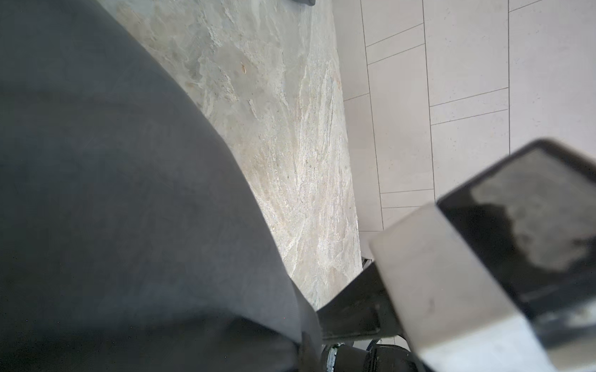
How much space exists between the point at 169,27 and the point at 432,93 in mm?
543

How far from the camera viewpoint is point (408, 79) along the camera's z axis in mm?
575

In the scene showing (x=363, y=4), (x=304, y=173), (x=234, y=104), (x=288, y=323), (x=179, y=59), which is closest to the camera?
(x=288, y=323)

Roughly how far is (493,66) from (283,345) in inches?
24.94

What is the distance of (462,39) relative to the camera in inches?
20.37

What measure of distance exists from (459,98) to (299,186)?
1.382 ft

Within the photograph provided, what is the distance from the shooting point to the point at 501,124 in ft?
1.657

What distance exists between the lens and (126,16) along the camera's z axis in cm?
17.3

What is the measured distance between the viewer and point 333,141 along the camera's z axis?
1.587 feet

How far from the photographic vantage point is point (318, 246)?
1.289 ft

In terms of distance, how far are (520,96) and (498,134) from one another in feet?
0.230

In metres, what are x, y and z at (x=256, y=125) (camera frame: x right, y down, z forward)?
(-0.050, -0.065, 0.285)

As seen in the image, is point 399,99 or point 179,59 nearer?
point 179,59

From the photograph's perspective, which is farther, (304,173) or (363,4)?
(363,4)

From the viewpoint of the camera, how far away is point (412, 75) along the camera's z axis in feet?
1.870

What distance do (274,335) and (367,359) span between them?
36.4 cm

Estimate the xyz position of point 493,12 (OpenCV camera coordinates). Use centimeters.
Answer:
(37.1, -30.6, 48.9)

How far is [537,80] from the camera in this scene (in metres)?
0.471

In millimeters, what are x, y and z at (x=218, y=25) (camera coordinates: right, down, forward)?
(-82, -151, 249)

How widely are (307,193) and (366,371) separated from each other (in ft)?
0.895

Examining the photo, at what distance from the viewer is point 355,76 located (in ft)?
2.064

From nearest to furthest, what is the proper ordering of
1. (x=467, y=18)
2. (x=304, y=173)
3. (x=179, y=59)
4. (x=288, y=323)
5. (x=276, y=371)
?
(x=276, y=371), (x=288, y=323), (x=179, y=59), (x=304, y=173), (x=467, y=18)
